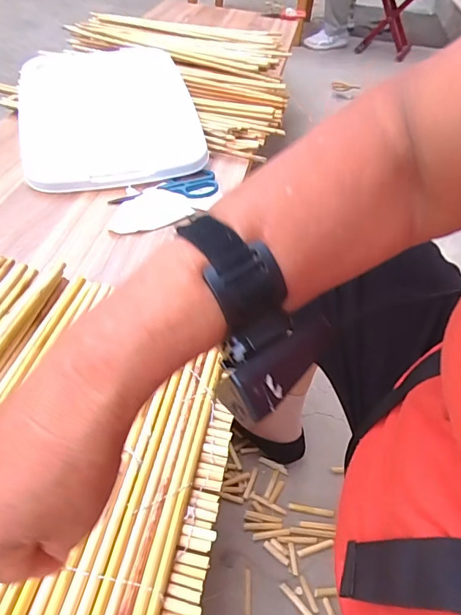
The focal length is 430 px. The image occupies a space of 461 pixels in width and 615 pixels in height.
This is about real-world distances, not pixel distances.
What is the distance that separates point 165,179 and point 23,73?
0.45 m

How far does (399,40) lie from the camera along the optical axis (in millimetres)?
2245

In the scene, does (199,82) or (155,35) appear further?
(155,35)

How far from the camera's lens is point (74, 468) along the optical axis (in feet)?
0.61

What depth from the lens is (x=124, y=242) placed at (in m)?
0.62

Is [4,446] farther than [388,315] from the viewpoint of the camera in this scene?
No

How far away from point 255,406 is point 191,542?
0.677 ft

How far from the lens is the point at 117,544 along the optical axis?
0.34 meters

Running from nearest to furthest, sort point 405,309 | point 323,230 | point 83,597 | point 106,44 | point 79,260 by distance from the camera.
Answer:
1. point 323,230
2. point 83,597
3. point 405,309
4. point 79,260
5. point 106,44

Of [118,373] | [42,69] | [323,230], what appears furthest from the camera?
[42,69]

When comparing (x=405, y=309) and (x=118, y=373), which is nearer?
(x=118, y=373)

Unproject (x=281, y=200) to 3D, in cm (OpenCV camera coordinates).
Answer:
(2.5, -5.4, 21.6)

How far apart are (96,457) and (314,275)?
0.14 metres

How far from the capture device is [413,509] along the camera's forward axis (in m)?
0.24

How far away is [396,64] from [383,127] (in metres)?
2.34

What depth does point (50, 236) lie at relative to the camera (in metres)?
0.62

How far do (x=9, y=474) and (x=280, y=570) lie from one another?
530 millimetres

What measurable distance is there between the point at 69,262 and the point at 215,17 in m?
1.44

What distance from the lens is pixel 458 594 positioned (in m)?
0.20

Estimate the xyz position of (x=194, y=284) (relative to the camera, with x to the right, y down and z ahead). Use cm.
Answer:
(-1.7, -1.1, 20.2)

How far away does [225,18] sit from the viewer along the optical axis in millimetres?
1575

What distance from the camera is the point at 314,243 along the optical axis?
21.6 centimetres

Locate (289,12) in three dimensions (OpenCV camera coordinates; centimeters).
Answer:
(21.4, -107.3, 157.0)
